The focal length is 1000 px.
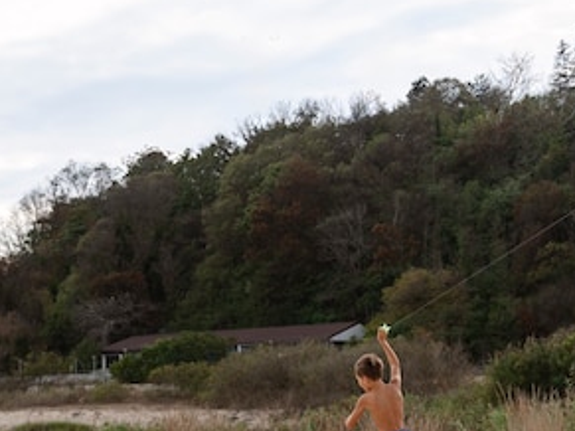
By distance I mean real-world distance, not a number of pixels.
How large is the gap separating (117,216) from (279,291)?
651 inches

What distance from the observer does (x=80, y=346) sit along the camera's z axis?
63466 millimetres

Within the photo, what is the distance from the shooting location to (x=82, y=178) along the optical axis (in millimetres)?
81766

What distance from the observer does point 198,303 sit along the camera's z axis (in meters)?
65.2

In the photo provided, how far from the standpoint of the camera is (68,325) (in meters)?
67.4

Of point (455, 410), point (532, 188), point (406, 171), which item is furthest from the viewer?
point (406, 171)

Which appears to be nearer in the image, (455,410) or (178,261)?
(455,410)

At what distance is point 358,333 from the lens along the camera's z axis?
51569 mm

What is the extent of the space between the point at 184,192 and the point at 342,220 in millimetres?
18695

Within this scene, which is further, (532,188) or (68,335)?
(68,335)

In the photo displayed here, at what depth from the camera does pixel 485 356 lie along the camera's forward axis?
42237 mm

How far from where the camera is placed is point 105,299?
66558 mm

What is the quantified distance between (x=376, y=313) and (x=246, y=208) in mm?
14727

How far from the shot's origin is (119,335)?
213 feet

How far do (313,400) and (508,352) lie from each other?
10.5m

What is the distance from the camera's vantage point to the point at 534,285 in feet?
149

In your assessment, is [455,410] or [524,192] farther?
[524,192]

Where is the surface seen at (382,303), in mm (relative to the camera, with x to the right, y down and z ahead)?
(5134, 4761, 53612)

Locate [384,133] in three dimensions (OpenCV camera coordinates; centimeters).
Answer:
(612, -516, 6304)

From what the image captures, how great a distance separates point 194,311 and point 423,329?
2595cm

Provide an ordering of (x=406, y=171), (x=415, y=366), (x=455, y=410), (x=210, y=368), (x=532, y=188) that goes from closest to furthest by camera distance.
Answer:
(x=455, y=410), (x=415, y=366), (x=210, y=368), (x=532, y=188), (x=406, y=171)

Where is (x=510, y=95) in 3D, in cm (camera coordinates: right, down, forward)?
(1504, -807, 6679)

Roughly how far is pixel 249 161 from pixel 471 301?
1019 inches
